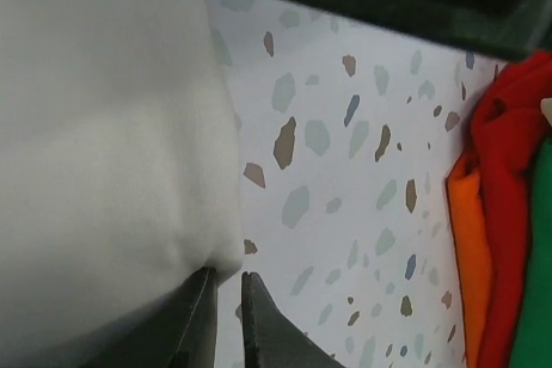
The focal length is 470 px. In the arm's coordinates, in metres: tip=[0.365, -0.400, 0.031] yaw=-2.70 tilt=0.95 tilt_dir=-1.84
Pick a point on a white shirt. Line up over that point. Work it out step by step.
White shirt: pixel (20, 127)
Where the gripper would land: (216, 274)
Offset right in the picture ≈ -0.055 m
Offset up in the picture ≈ 0.048 m
Picture right, in the arm's axes = (cos(yaw), sin(yaw)) = (cos(-2.70), sin(-2.70)) = (-0.904, -0.427)
Picture up, in the arm's axes = (-sin(yaw), cos(yaw)) = (0.427, -0.904)
Move = offset right × picture right + offset up × picture up = -0.055 × (-0.904, -0.427) + 0.048 × (0.427, -0.904) = (0.070, -0.020) m
Target = tip + move = (0.365, -0.400) + (0.070, -0.020) = (0.435, -0.420) m
Length of the move = √(0.070² + (-0.020)²) = 0.073 m
Lined up already (within 0.02 m)? 0.073 ≥ 0.02, so no
